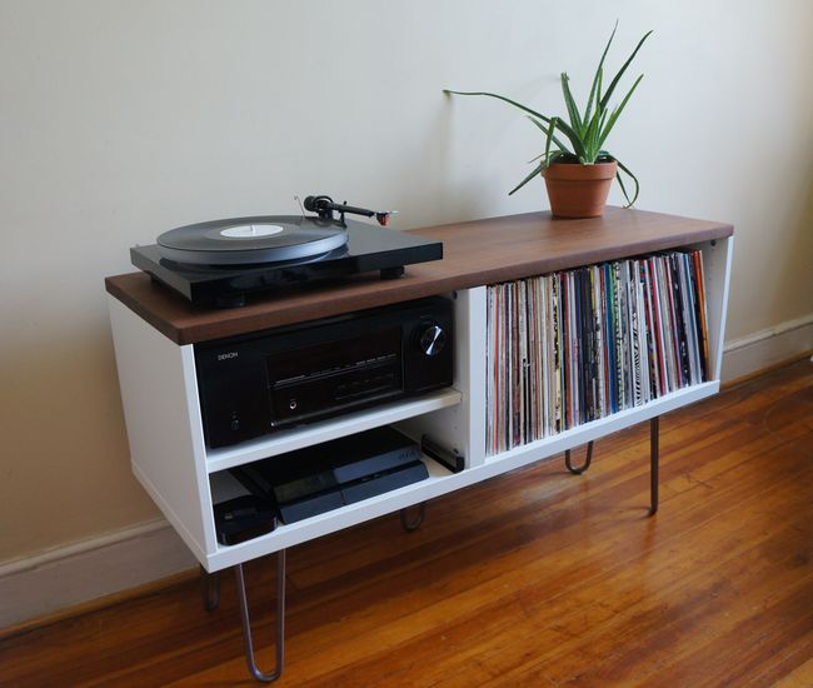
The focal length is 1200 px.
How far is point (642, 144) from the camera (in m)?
2.744
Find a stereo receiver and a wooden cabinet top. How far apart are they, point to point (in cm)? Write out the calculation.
Stereo receiver: pixel (323, 369), depth ≈ 183.9 cm
Wooden cabinet top: pixel (425, 278), depth ≈ 187.8 cm
Gap across the image ≈ 21.2 cm
Depth gap = 187.8 − 183.9 = 3.9 cm
Total distance = √(gap across the image² + depth gap²) = √(21.2² + 3.9²) = 21.6 cm
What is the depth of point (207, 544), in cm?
178.5
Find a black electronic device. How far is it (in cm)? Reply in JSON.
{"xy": [278, 252], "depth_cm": 173.8}
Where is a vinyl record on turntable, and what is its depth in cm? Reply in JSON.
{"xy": [250, 240], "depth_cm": 177.7}
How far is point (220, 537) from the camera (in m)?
1.809
